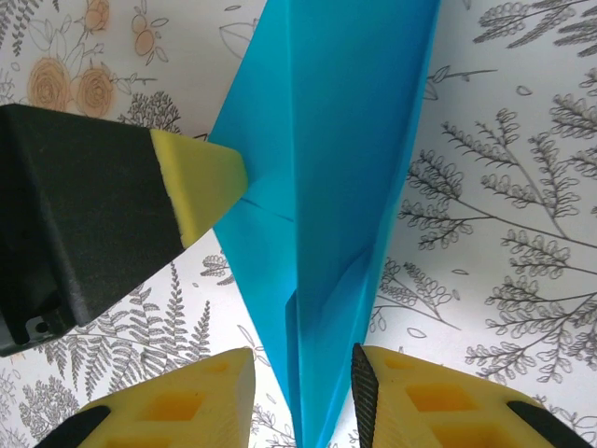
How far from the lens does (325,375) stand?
0.135 metres

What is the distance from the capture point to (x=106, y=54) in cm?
18.7

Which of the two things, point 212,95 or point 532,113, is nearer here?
point 532,113

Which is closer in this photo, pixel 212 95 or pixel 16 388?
pixel 212 95

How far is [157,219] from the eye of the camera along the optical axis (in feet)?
0.334

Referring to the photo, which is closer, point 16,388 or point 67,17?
point 67,17

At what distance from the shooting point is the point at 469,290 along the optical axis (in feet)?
0.402

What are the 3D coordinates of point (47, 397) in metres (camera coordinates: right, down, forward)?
(-0.166, 0.113, 0.236)

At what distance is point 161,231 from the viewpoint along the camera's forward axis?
0.337 ft

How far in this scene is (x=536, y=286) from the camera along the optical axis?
0.374 ft

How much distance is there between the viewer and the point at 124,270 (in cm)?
9.8

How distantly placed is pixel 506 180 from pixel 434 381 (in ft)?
0.244

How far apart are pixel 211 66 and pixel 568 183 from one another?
5.63 inches

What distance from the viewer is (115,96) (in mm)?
187

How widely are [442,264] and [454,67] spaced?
66mm

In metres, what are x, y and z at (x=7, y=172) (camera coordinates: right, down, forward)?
(-0.072, -0.013, 0.089)

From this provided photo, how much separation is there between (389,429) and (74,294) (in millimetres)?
82

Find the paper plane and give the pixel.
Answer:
(326, 140)
